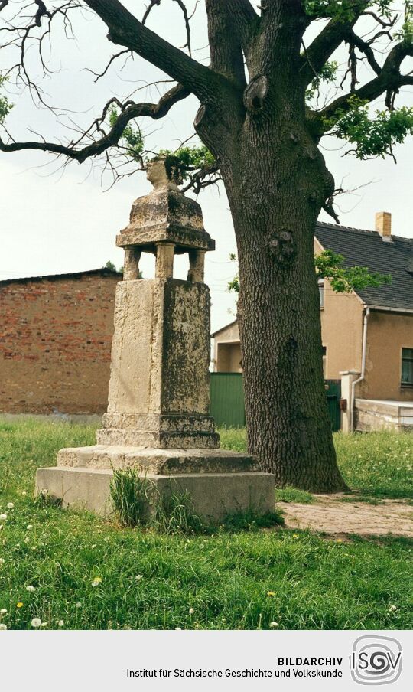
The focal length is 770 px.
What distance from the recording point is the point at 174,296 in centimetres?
717

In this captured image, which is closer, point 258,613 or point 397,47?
point 258,613

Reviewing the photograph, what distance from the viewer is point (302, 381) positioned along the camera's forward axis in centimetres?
977

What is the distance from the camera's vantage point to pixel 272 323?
9828 mm

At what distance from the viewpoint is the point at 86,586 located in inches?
173

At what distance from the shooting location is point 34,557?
4926 millimetres

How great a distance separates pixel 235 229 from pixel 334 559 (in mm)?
5745

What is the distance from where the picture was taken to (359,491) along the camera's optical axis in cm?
1018

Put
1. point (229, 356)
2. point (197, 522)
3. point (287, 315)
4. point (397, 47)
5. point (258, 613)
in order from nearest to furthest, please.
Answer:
point (258, 613) → point (197, 522) → point (287, 315) → point (397, 47) → point (229, 356)

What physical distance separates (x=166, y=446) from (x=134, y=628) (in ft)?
9.62

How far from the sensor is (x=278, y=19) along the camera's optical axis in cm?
1015

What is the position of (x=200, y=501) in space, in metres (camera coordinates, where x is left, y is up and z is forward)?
(0.05, -1.34, 6.60)

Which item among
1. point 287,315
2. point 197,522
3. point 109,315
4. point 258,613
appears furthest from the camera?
point 109,315

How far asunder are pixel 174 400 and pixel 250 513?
4.03 ft

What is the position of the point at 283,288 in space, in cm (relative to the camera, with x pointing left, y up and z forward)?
(-99, 73, 984)

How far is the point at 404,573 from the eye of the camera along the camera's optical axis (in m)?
5.26

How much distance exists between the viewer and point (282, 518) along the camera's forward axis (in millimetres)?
7102

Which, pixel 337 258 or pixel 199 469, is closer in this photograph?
pixel 199 469

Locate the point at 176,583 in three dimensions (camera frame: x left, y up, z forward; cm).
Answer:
(18, -140, 453)

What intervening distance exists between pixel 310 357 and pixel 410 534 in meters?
3.25

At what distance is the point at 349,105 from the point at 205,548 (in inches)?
315

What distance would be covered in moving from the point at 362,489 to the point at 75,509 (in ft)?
16.2

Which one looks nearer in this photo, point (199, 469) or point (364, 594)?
point (364, 594)
